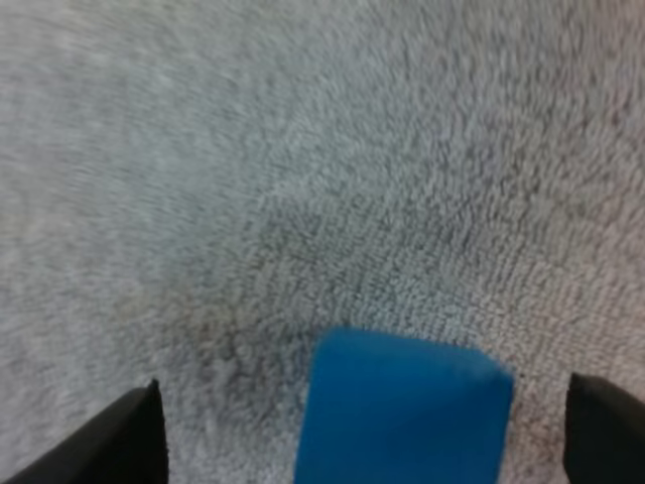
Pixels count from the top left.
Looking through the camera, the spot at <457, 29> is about 6 in away.
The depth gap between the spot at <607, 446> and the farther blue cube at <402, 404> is 1 in.
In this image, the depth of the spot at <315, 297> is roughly 6 in.
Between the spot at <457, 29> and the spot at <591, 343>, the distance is 3 in.
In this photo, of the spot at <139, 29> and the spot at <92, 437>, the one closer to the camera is the spot at <92, 437>.
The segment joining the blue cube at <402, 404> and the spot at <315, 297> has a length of 2 in.
